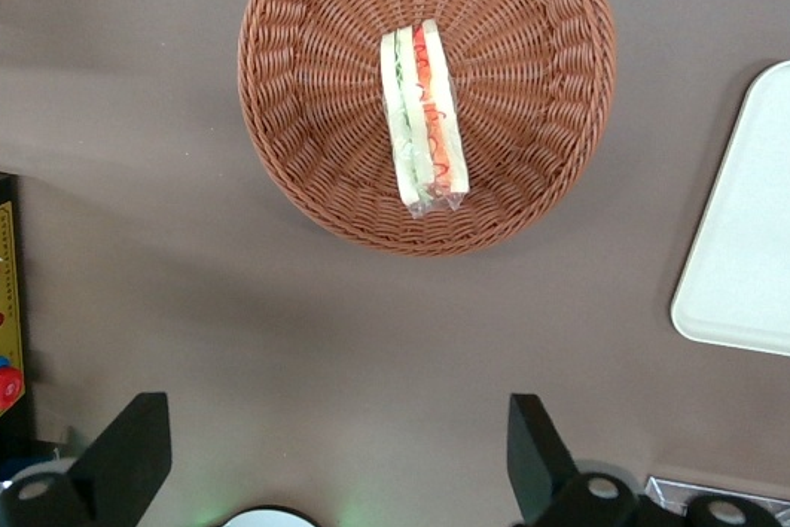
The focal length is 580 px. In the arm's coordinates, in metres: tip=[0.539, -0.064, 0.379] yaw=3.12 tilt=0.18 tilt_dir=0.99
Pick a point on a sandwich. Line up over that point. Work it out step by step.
Sandwich: at (423, 118)
Where the gripper would land: (401, 178)
Offset right in the image ≈ 0.014 m
Offset up in the image ≈ 0.038 m
Image right, in the arm's axes = (cos(yaw), sin(yaw)) = (cos(3.12), sin(3.12)) = (-1.000, 0.022)
Image up, in the arm's axes = (-sin(yaw), cos(yaw)) = (-0.022, -1.000)
Move = offset right × image right + offset up × image up = 0.014 × (-1.000, 0.022) + 0.038 × (-0.022, -1.000) = (-0.015, -0.038) m
Target = tip + move = (0.539, -0.064) + (-0.015, -0.038) = (0.524, -0.102) m
Distance to move = √((-0.015)² + (-0.038)²) = 0.041 m
Lined up to begin with (within 0.02 m)? 0.041 ≥ 0.02, so no
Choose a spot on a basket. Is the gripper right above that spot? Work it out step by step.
Basket: at (310, 30)
Where the gripper would land: (401, 178)
Offset right in the image ≈ -0.084 m
Offset up in the image ≈ 0.100 m
Image right, in the arm's axes = (cos(yaw), sin(yaw)) = (cos(3.12), sin(3.12)) = (-1.000, 0.022)
Image up, in the arm's axes = (-sin(yaw), cos(yaw)) = (-0.022, -1.000)
Move = offset right × image right + offset up × image up = -0.084 × (-1.000, 0.022) + 0.100 × (-0.022, -1.000) = (0.082, -0.102) m
Target = tip + move = (0.539, -0.064) + (0.082, -0.102) = (0.621, -0.166) m
Distance to move = √(0.082² + (-0.102)²) = 0.131 m
Lined up (within 0.02 m)? 0.131 ≥ 0.02, so no
